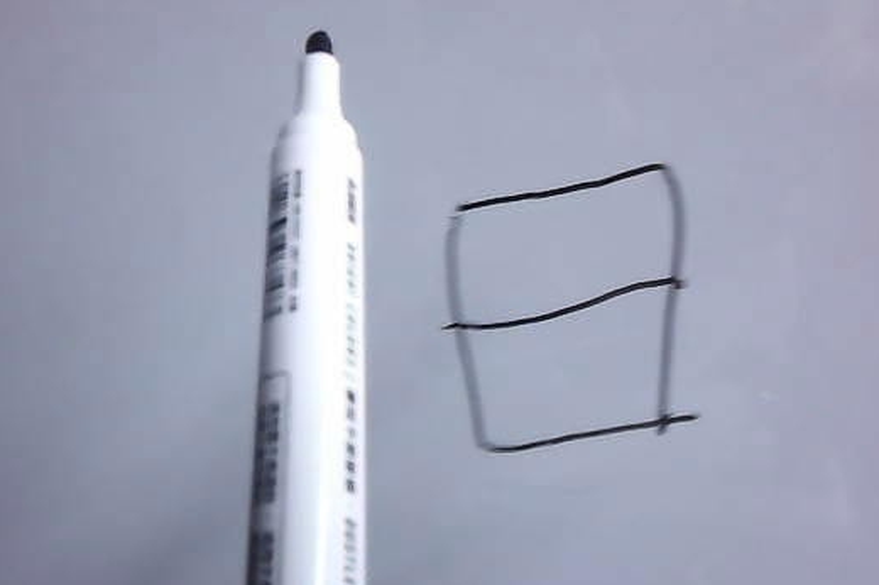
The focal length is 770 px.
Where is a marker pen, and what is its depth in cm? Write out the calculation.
Pixel: (306, 401)
Edges: (258, 391), (364, 398)
Size in the image = sqrt((364 - 258)^2 + (398 - 391)^2) = 106 px
Actual size ≈ 1.4 cm
Depth = focal length * actual size / size in the image = 770 * 1.4 / 106 = 10.2 cm
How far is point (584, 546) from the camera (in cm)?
34.9
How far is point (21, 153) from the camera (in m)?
0.35
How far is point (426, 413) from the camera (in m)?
0.35
